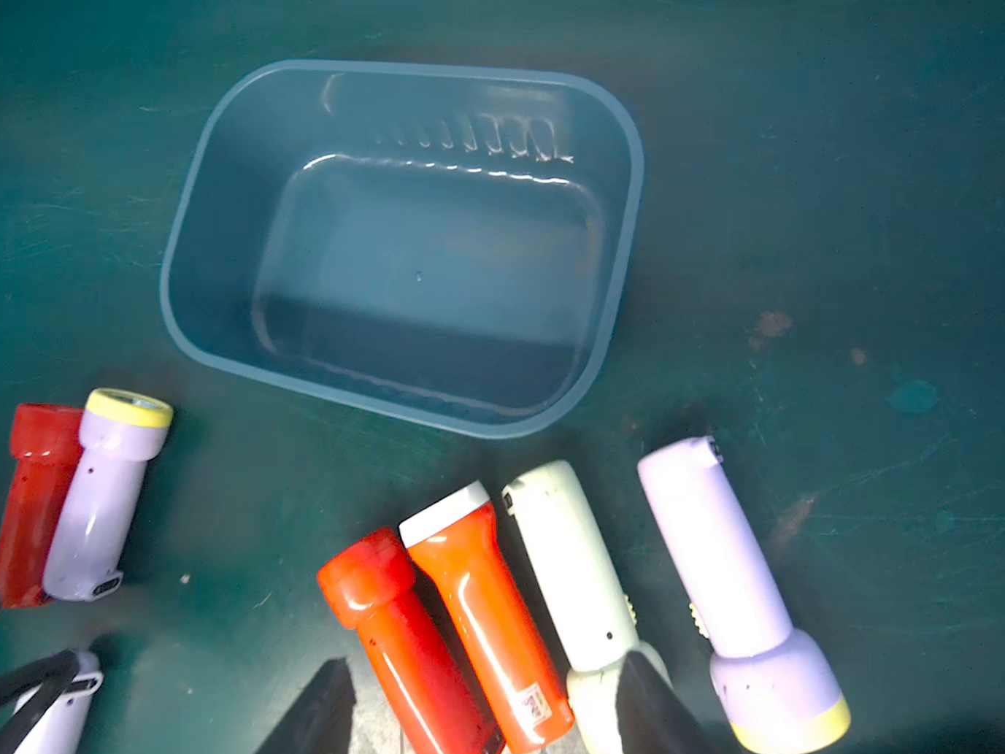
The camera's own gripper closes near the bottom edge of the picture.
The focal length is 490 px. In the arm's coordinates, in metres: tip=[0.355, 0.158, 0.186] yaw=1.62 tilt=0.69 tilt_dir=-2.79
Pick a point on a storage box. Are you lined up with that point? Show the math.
Storage box: pixel (406, 249)
Spot straight below the gripper: (552, 597)
Gap right in the image ≈ -0.089 m
Gap up in the image ≈ 0.192 m
Image right, in the arm's axes = (cos(yaw), sin(yaw)) = (cos(1.62), sin(1.62)) = (-0.049, 0.999)
Image up, in the arm's axes = (-sin(yaw), cos(yaw)) = (-0.999, -0.049)
Move = gap right · image right + gap up · image up = -0.089 · (-0.049, 0.999) + 0.192 · (-0.999, -0.049) = (-0.187, -0.098) m
Target = tip + move = (0.355, 0.158) + (-0.187, -0.098) = (0.168, 0.060) m
Distance to move = √((-0.187)² + (-0.098)²) = 0.211 m
Lined up (within 0.02 m)? 0.211 ≥ 0.02, so no
